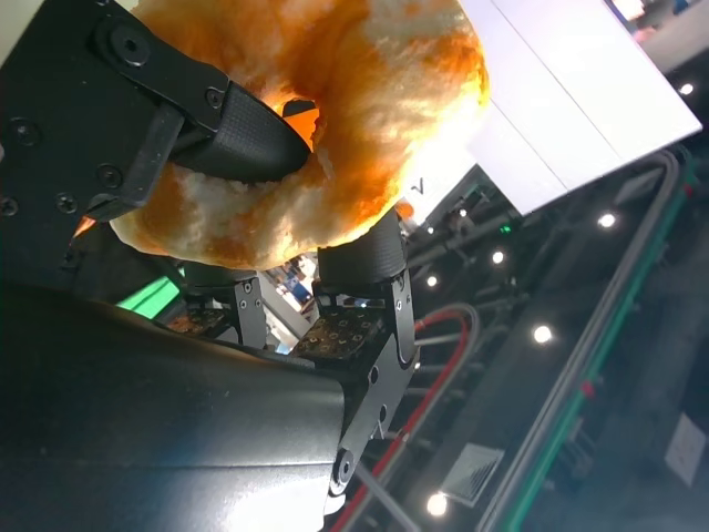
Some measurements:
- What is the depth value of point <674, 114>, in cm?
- 202.9 centimeters
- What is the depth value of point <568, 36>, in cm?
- 208.7 centimeters
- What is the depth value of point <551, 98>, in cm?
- 230.7 centimeters
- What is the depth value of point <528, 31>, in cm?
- 216.8 centimeters
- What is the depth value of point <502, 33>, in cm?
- 223.9 centimeters
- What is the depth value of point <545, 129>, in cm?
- 242.4 centimeters
